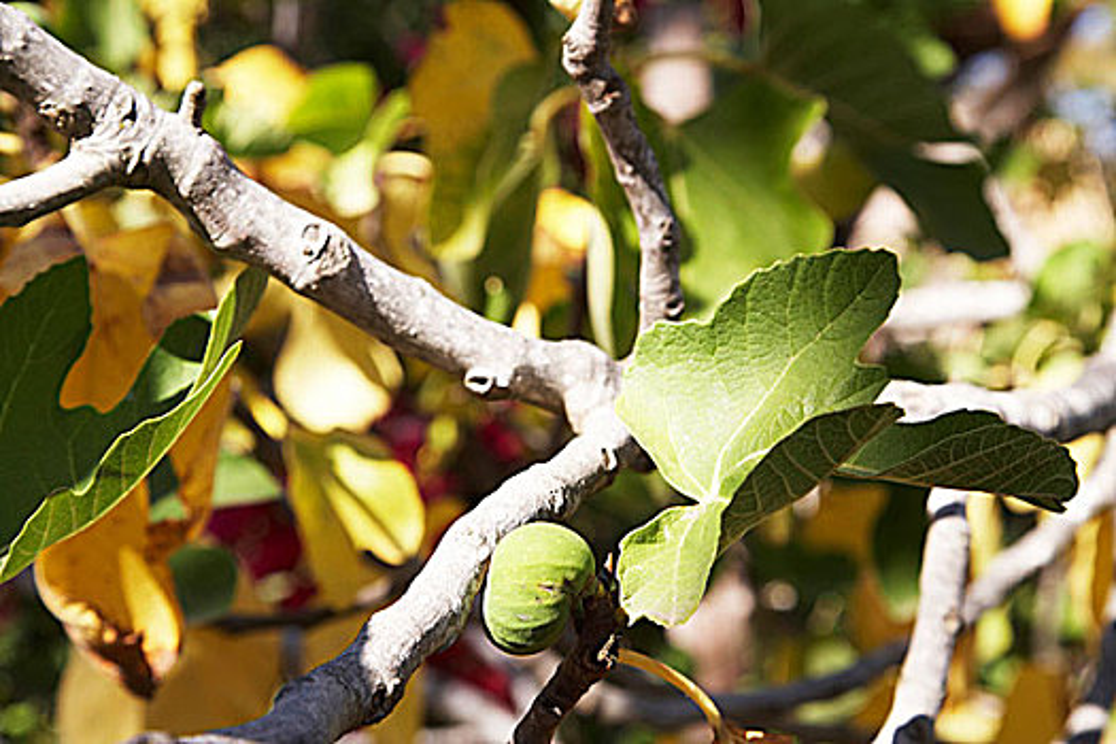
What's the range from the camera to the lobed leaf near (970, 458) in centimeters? roughly 46.6 cm
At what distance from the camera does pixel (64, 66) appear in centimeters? roughly 47.3 cm
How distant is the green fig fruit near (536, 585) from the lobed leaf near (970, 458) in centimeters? roughly 12.8 cm
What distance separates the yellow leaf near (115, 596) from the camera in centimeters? roughly 57.9 cm
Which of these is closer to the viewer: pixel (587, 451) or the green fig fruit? the green fig fruit
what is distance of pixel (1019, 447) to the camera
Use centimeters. roughly 46.4 cm
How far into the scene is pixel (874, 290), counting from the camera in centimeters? roughly 47.3 cm
